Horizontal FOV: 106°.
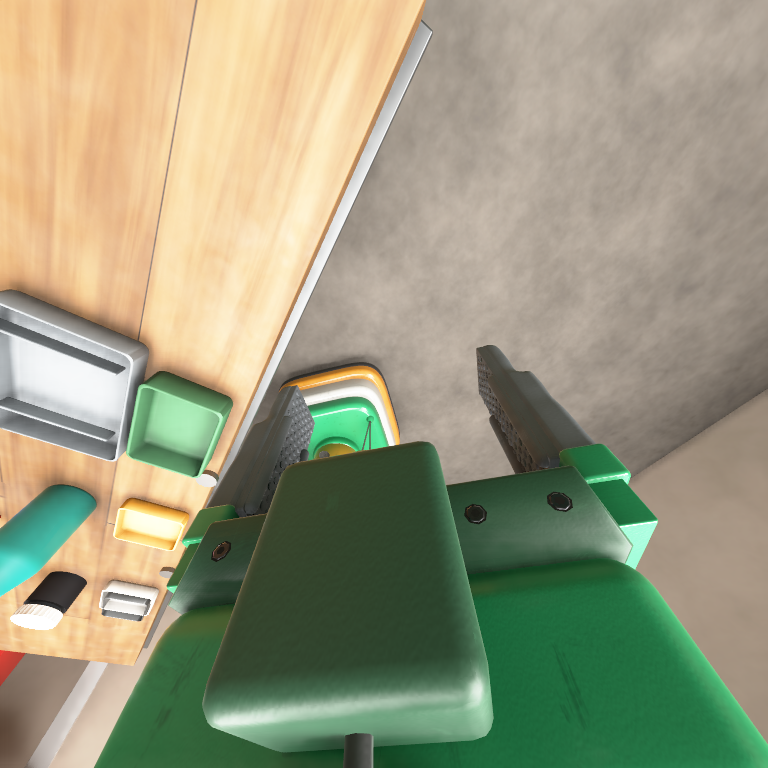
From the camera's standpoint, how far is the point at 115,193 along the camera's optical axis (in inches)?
9.76

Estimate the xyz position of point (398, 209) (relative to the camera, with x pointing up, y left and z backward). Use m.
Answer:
(0.572, -0.048, -0.946)

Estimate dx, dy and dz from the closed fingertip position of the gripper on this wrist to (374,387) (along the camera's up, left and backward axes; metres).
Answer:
(-0.011, 0.039, -0.942)

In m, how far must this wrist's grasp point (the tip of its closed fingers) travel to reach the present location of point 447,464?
1.547

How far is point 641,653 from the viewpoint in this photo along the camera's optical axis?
41 millimetres

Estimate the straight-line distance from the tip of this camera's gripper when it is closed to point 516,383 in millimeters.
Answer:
67

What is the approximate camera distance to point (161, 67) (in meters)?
0.209

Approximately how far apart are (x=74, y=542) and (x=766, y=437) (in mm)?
2440

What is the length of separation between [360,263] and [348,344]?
1.051 feet

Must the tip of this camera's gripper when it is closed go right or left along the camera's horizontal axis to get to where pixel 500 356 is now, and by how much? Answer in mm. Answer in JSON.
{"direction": "right", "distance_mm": 51}

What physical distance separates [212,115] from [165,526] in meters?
0.583

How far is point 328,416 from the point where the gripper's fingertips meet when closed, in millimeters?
887

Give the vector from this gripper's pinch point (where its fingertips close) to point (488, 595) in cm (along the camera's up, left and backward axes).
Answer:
(-3.4, -1.5, 10.8)

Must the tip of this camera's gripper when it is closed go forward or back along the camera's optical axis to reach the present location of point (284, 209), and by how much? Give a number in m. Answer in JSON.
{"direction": "forward", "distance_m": 0.099}

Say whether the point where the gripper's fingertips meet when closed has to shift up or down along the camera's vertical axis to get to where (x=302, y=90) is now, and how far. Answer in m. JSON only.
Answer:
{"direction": "up", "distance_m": 0.223}

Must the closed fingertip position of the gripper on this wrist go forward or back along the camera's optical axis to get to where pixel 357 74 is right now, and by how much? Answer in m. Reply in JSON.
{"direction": "forward", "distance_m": 0.056}

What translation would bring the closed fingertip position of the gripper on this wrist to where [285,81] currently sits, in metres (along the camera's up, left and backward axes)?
(0.227, 0.076, -0.056)

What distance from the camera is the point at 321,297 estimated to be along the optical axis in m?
1.091

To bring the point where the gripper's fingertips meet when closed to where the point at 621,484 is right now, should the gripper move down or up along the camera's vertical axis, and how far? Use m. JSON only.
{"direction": "down", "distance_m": 0.023}

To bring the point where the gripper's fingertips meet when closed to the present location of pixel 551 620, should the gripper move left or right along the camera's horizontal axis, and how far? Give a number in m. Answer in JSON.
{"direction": "right", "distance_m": 0.023}
